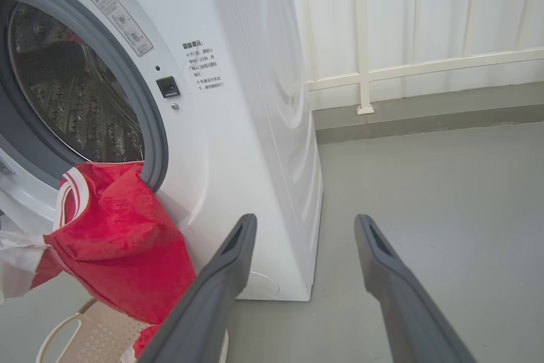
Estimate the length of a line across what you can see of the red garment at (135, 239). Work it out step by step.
True size ≈ 21.8 cm
Opposite edges: (57, 213), (188, 257)
Size in the image = √((188 - 57)² + (257 - 213)²) = 138 px
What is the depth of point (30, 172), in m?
0.39
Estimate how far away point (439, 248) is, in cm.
52.1
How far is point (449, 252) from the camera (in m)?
0.51
